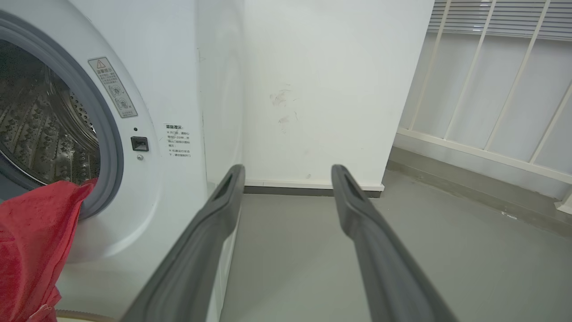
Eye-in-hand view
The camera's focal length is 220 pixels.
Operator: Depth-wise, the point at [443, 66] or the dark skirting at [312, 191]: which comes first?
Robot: The dark skirting at [312, 191].
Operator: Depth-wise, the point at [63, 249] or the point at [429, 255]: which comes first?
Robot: The point at [63, 249].
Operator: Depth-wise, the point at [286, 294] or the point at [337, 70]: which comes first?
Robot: The point at [286, 294].
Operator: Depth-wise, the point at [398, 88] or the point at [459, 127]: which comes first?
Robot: The point at [398, 88].
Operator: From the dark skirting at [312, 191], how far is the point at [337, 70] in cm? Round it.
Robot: About 55cm.
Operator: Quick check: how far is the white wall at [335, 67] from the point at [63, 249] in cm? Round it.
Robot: About 93cm.
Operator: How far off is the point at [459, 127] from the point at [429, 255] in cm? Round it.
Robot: About 99cm.
